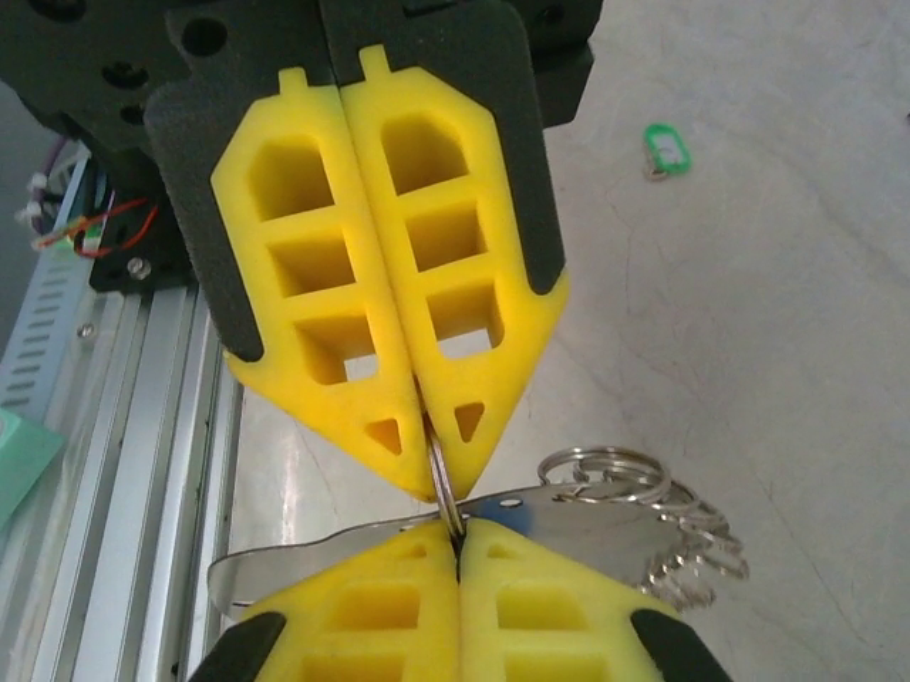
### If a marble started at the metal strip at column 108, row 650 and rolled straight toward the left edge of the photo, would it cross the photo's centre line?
No

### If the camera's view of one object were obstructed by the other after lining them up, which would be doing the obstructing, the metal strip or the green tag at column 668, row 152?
The metal strip

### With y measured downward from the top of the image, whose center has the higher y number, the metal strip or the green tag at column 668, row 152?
The metal strip

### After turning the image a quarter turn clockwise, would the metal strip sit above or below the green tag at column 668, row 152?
Above

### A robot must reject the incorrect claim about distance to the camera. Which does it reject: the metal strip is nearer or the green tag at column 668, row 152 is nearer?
The green tag is nearer

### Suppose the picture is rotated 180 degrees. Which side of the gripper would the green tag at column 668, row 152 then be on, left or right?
Left

